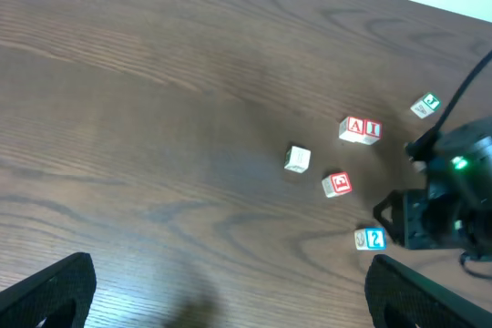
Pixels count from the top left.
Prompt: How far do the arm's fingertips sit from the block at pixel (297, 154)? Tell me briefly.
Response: Looks like 38.2 centimetres.

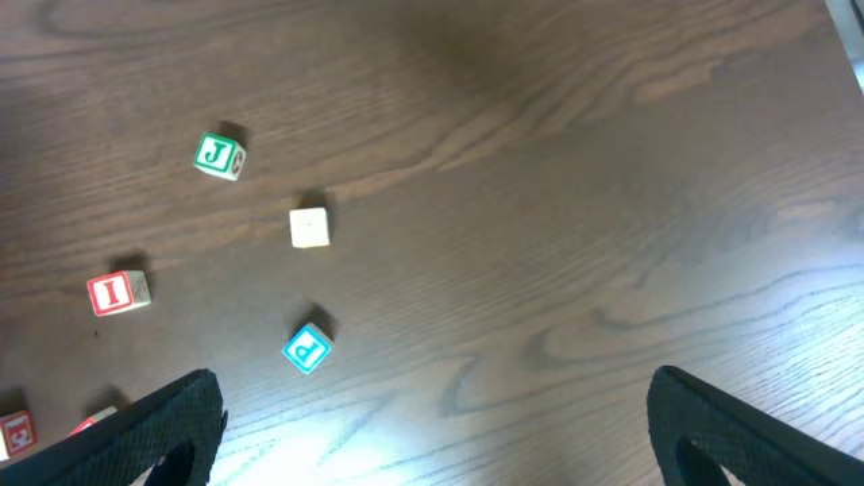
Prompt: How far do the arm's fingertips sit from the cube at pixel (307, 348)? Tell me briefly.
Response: Looks like 29.9 centimetres.

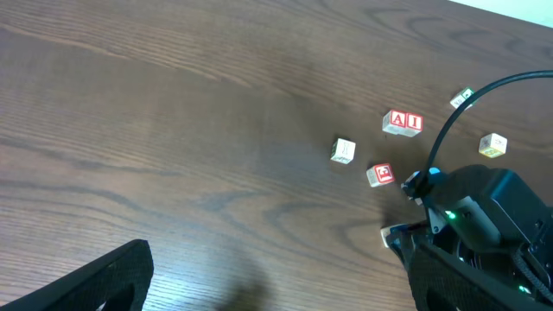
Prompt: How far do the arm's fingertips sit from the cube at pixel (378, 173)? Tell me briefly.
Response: Looks like 39.2 centimetres.

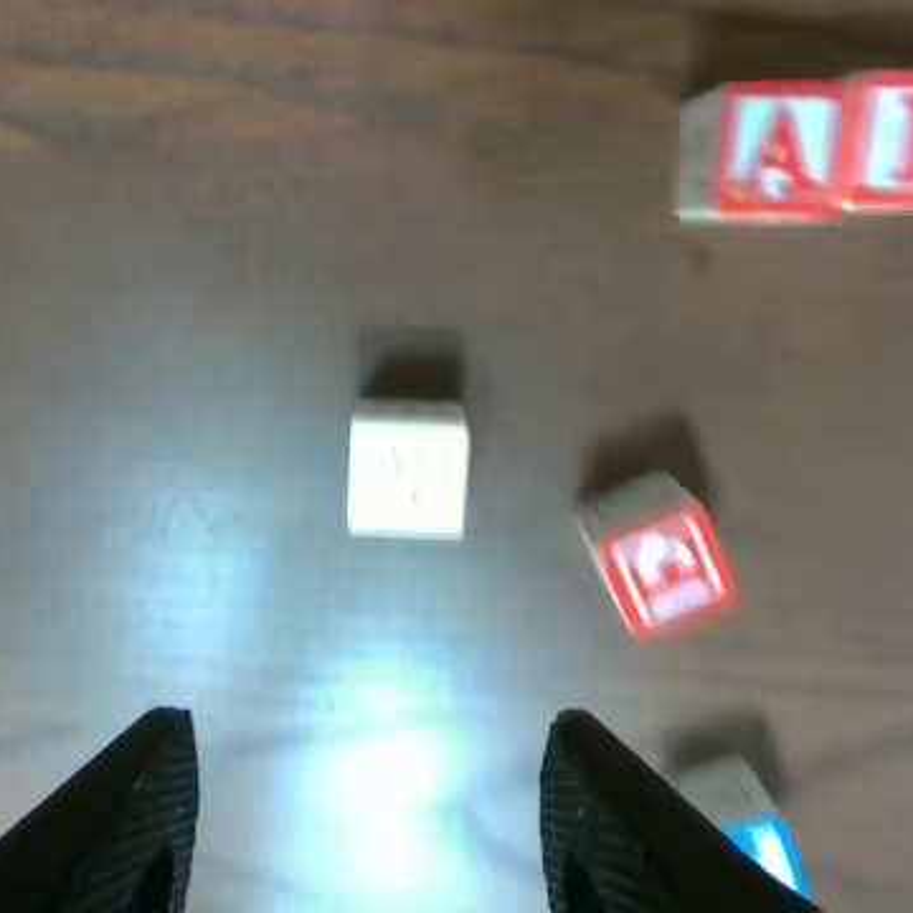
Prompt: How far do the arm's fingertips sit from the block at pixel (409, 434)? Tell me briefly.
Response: Looks like 12.4 centimetres.

